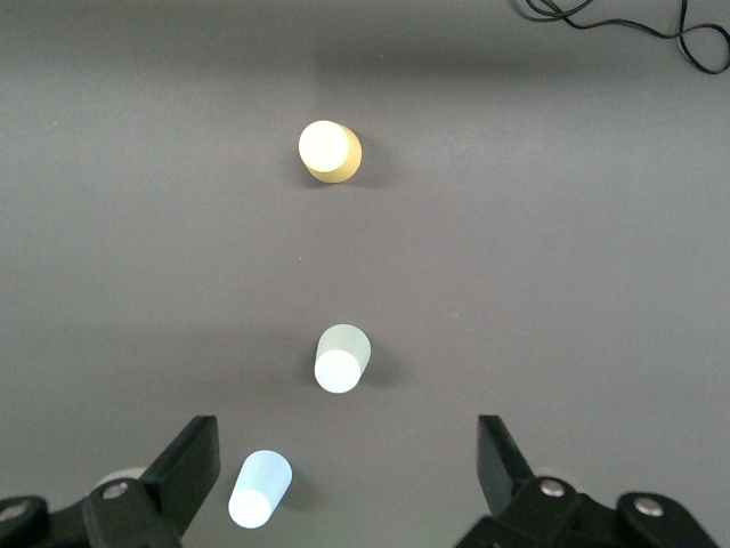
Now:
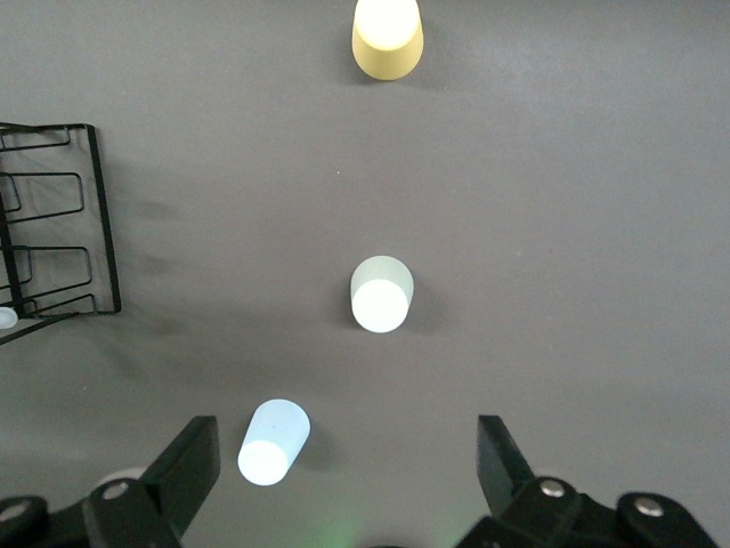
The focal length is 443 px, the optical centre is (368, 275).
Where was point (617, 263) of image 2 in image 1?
[540, 318]
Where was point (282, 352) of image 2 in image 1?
[263, 409]
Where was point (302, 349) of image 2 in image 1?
[281, 406]
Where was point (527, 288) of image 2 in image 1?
[466, 344]
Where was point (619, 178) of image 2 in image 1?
[534, 249]
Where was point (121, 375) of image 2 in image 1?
[127, 437]
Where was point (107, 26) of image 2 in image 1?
[106, 154]
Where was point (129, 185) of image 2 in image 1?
[128, 278]
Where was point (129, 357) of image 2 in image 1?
[133, 421]
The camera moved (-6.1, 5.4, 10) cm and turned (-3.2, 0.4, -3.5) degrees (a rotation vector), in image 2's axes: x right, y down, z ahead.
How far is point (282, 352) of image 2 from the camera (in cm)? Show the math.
Match in image 1: (263, 409)
Lens distortion: small
With the camera's turn undone = (263, 409) rotated by (3.2, -0.4, 3.5) degrees = (254, 376)
Parallax in x = 254 − 282 = -28 px
Pixels from centre = 254 − 368 = -114 px
Depth = (focal length × move right − pixels from centre × move ahead) / parallax = (443 × (-6.1) − (-114) × 10) / (-28) = (-2702.3 − (-1140)) / (-28) = -1562.3 / (-28) = 55.8 cm
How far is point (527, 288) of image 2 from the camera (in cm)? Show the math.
Match in image 1: (466, 344)
Lens distortion: small
With the camera's turn undone = (466, 344) rotated by (3.2, -0.4, 3.5) degrees = (458, 324)
Parallax in x = 458 − 527 = -69 px
Pixels from centre = 458 − 368 = 90 px
Depth = (focal length × move right − pixels from centre × move ahead) / parallax = (443 × (-6.1) − 90 × 10) / (-69) = (-2702.3 − 900) / (-69) = -3602.3 / (-69) = 52.2 cm
